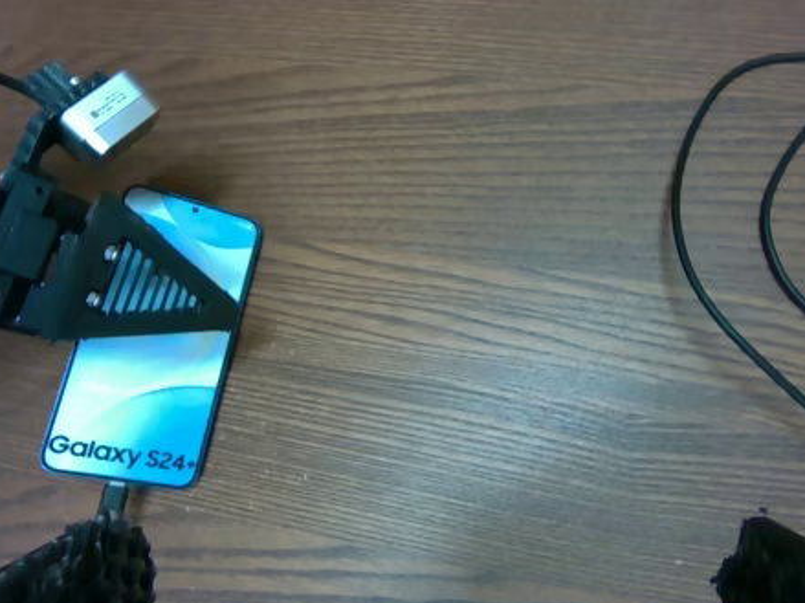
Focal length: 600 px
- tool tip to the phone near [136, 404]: 28 centimetres
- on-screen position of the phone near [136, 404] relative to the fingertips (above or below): above
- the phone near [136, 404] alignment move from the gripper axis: left 17 centimetres / down 10 centimetres
